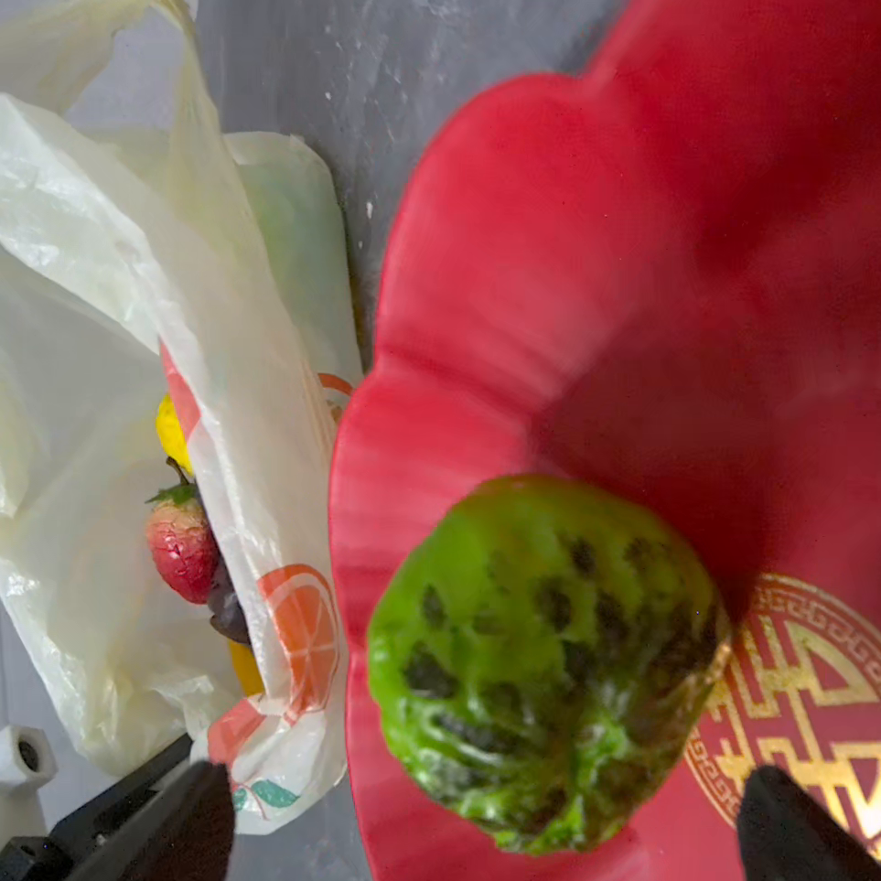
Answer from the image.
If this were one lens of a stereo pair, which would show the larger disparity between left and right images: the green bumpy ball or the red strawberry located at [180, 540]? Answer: the green bumpy ball
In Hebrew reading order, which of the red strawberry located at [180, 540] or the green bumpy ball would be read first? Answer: the green bumpy ball
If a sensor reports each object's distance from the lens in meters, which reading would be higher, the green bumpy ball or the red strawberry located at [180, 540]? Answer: the red strawberry
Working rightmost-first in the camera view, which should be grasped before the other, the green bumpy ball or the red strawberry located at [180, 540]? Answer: the green bumpy ball
